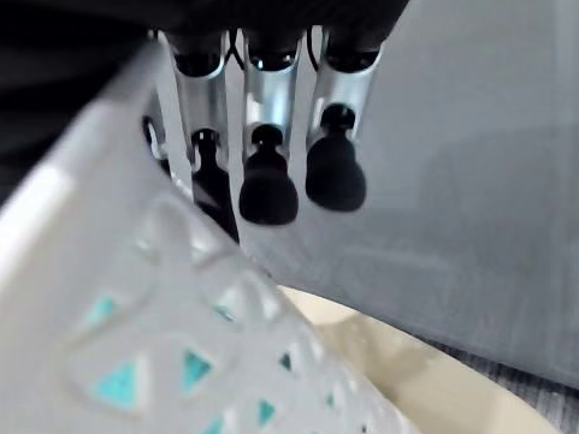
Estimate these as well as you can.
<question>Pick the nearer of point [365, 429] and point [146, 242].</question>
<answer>Going with point [146, 242].</answer>
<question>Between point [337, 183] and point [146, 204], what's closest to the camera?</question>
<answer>Point [146, 204] is closer.</answer>
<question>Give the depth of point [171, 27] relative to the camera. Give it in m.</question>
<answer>Roughly 0.06 metres from the viewpoint.</answer>
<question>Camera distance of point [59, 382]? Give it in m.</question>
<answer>Around 0.05 metres.</answer>
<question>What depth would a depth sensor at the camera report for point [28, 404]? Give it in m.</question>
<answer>0.04 metres.</answer>
